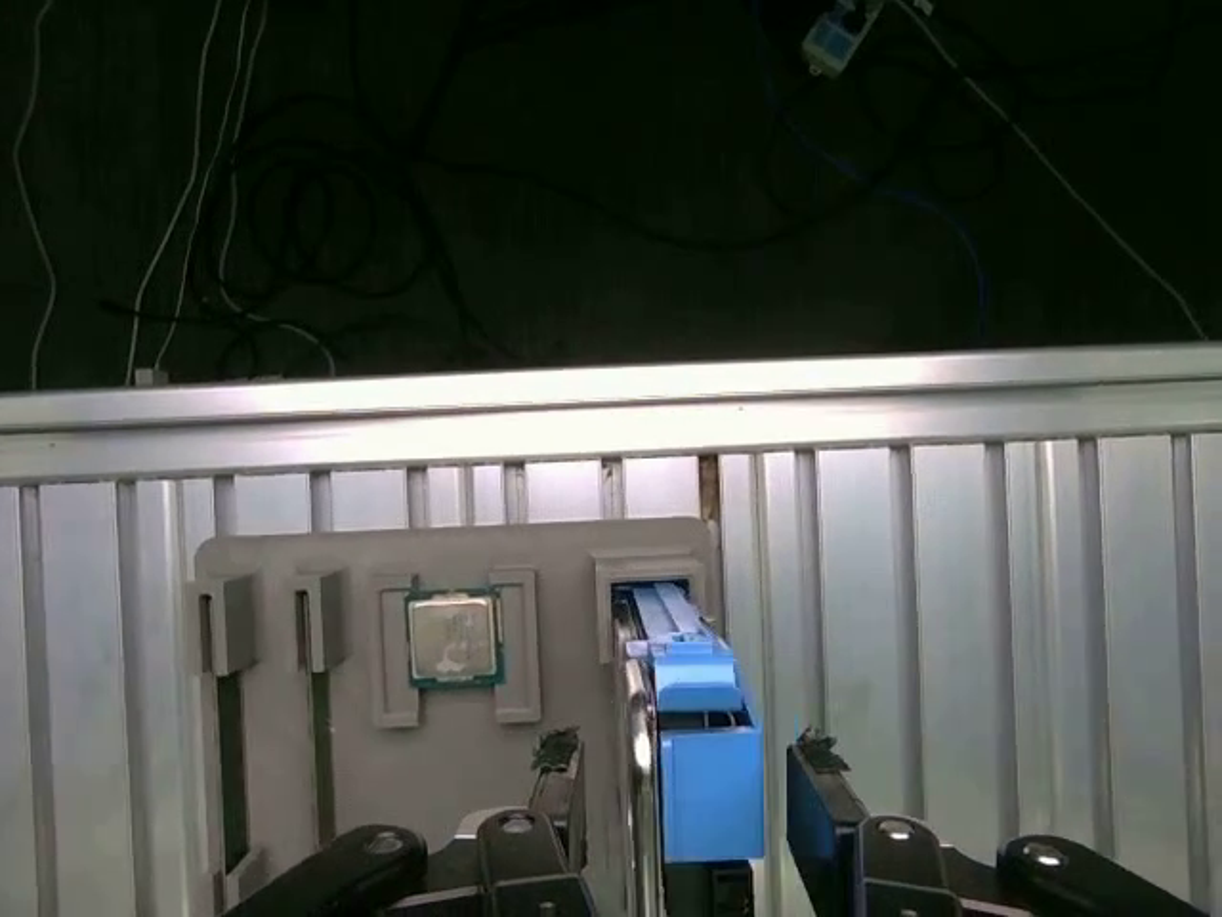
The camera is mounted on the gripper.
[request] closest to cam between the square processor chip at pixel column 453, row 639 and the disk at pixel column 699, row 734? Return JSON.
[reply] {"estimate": "disk"}
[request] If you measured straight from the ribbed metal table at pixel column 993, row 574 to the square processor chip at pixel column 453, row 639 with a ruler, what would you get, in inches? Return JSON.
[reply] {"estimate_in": 8.8}
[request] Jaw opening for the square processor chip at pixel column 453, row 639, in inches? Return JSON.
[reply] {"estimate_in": 1.4}
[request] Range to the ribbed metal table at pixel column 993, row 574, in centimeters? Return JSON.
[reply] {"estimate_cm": 31.4}
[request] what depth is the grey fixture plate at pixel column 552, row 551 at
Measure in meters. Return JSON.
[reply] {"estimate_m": 0.303}
